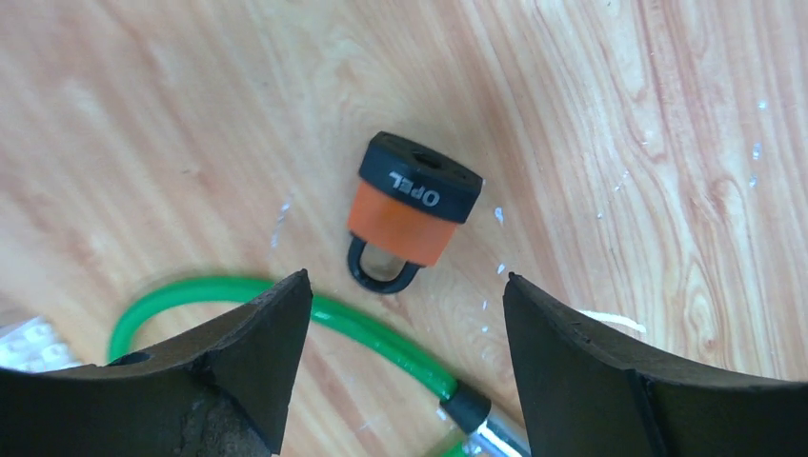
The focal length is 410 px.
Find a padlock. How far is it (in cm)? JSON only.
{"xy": [412, 211], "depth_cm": 15.8}
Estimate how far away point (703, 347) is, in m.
0.184
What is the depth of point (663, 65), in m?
0.142
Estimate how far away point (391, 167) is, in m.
0.151
